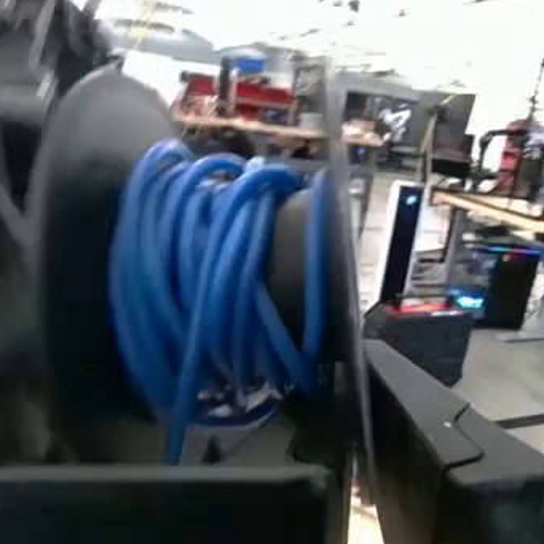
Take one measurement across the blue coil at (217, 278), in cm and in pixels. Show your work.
Real size: about 5.3 cm
Endpoints: (213, 424), (221, 155)
Apparent size = sqrt((221 - 213)^2 + (424 - 155)^2) = 269 px
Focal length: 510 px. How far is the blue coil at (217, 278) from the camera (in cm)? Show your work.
Distance = focal length * real size / apparent size = 510 * 5.3 / 269 = 10.0 cm
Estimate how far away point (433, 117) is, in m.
3.641
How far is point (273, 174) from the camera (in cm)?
9.8
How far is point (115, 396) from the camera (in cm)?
9.6
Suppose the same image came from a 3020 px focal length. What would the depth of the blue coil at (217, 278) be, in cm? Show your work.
Distance = focal length * real size / apparent size = 3020 * 5.3 / 269 = 59.5 cm
